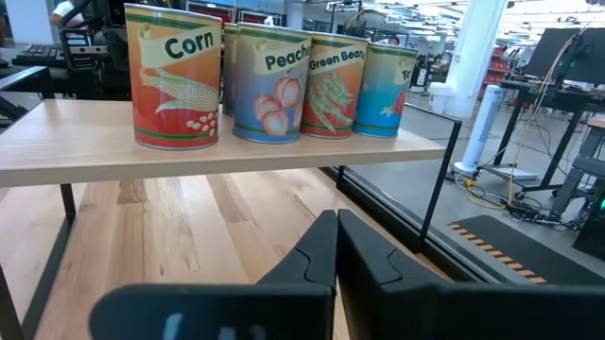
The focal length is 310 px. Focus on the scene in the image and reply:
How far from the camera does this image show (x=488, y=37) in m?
3.262

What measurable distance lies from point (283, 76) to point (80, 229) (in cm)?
28.8

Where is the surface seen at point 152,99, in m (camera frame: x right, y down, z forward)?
(-0.117, -0.054, 0.233)

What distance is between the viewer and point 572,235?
2.235m

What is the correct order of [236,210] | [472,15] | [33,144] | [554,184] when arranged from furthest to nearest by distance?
[472,15] → [554,184] → [236,210] → [33,144]

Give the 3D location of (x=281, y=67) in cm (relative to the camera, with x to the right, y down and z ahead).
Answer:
(-2.0, -8.8, 26.0)

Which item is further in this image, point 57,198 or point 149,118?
point 57,198

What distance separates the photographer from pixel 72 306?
0.828ft

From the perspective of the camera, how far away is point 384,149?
1.060 feet

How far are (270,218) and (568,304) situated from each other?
0.396 meters

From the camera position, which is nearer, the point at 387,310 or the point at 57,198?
the point at 387,310

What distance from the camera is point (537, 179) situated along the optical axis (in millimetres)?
3026

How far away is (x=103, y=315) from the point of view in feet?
0.113

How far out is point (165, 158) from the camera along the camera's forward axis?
23.9 centimetres

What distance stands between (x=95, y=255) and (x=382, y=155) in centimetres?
31.3

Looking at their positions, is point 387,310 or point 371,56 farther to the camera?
point 371,56

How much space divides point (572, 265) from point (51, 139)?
256.3 cm

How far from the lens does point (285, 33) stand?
25.2cm

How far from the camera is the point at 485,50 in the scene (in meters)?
3.310

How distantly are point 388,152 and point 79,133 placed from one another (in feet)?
0.955

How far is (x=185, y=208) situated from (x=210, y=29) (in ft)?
0.841

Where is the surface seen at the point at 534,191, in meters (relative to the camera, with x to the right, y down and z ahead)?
(2.198, 0.201, 2.890)

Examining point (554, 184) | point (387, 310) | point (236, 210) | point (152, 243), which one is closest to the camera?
point (387, 310)
